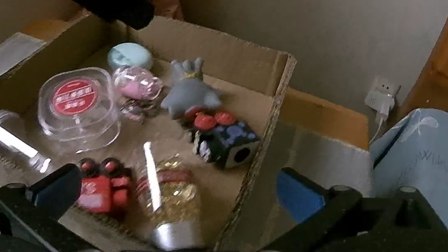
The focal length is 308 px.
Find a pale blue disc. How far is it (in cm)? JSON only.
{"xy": [129, 57], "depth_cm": 35.6}
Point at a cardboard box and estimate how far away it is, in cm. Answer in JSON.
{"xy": [277, 99], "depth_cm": 26.4}
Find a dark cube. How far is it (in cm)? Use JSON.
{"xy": [225, 142], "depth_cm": 25.5}
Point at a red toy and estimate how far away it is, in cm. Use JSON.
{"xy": [104, 186], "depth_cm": 22.8}
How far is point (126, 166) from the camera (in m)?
0.27
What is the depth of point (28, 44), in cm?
43.5
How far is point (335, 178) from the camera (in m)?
0.28
